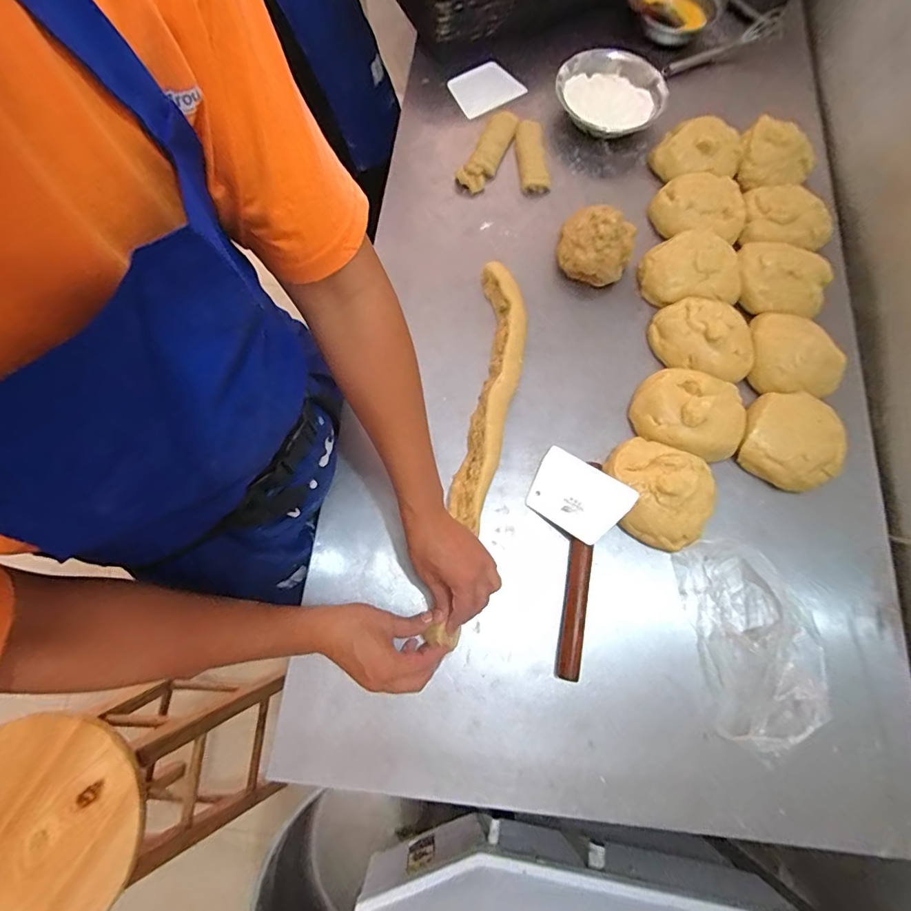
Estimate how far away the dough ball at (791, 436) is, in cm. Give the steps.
Opposite edges: (739, 447), (847, 446)
Physical size ≈ 15.4 cm
Apparent size = √((847 - 739)² + (447 - 446)²) = 108 px
Focal length ≈ 470 px
Depth = focal length · physical size / apparent size = 470 · 15.4 / 108 = 67.0 cm
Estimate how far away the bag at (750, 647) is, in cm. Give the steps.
Opposite edges: (725, 539), (782, 752)
Physical size ≈ 27.1 cm
Apparent size = √((782 - 725)² + (752 - 539)²) = 220 px
Depth = focal length · physical size / apparent size = 470 · 27.1 / 220 = 57.9 cm
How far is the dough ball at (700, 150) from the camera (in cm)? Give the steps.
Opposite edges: (648, 154), (740, 154)
Physical size ≈ 16.0 cm
Apparent size = 740 - 648 = 92 px
Depth = focal length · physical size / apparent size = 470 · 16.0 / 92 = 81.7 cm
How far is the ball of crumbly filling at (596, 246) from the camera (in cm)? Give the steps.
Opposite edges: (597, 204), (598, 288)
Physical size ≈ 13.3 cm
Apparent size = √((598 - 597)² + (288 - 204)²) = 84 px
Depth = focal length · physical size / apparent size = 470 · 13.3 / 84 = 74.4 cm
